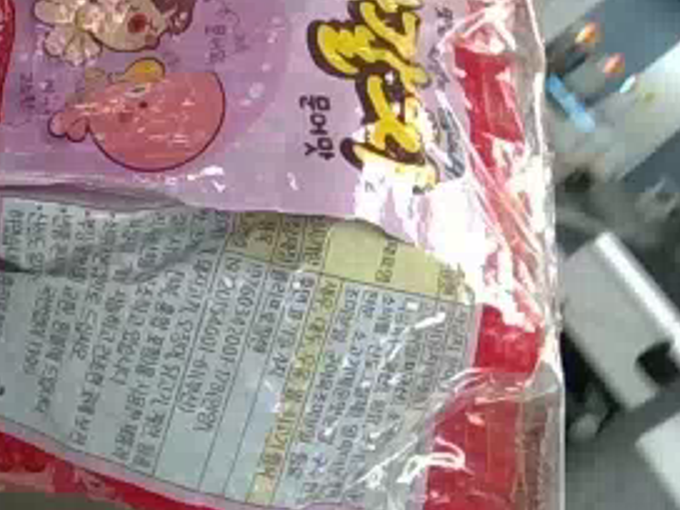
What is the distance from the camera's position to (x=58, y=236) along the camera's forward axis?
0.524 feet

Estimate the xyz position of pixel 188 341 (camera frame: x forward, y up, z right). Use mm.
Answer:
(166, -14, -26)

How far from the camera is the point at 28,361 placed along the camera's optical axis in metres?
0.165

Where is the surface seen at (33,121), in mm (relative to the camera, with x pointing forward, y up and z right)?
(171, 24, -55)

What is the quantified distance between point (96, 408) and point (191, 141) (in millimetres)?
49

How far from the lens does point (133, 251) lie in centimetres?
16.3

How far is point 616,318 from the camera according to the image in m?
4.737

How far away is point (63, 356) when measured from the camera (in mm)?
165

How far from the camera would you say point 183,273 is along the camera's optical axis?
0.542 ft

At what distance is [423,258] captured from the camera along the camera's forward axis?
17.8cm

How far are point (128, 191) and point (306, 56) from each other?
0.043 metres

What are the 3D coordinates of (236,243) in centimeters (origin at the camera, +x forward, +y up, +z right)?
(16.7, 0.2, -1.8)

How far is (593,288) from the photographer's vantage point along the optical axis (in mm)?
4783

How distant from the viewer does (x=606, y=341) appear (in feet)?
15.566

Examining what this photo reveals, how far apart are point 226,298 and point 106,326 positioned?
0.021 metres
